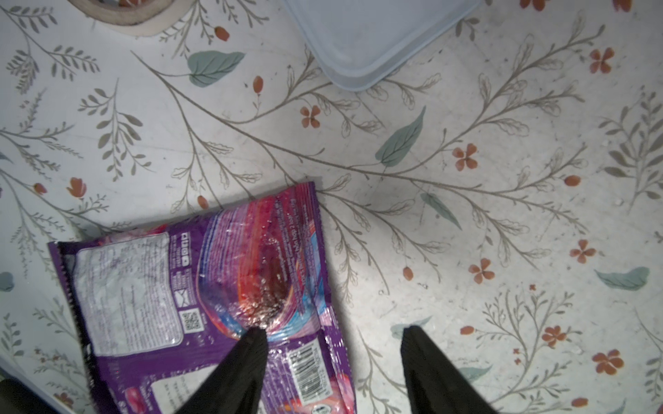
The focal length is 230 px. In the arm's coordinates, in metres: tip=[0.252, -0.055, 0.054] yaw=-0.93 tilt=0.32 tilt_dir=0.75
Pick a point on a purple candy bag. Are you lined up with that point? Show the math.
Purple candy bag: at (169, 289)
Where the gripper would land: (333, 291)
Gap right in the picture ≈ -0.087 m
Gap up in the picture ≈ 0.005 m
Picture right, in the arm's axes = (cos(yaw), sin(yaw)) = (cos(-0.93), sin(-0.93)) = (0.598, -0.802)
Picture up, in the arm's axes = (-sin(yaw), cos(yaw)) = (0.802, 0.598)
Move = gap right · picture right + gap up · picture up = -0.087 · (0.598, -0.802) + 0.005 · (0.802, 0.598) = (-0.048, 0.073) m
Goal = tip + move = (0.252, -0.055) + (-0.048, 0.073) = (0.204, 0.018) m
Distance to move = √((-0.048)² + 0.073²) = 0.087 m
Lined up (within 0.02 m)? 0.087 ≥ 0.02, so no
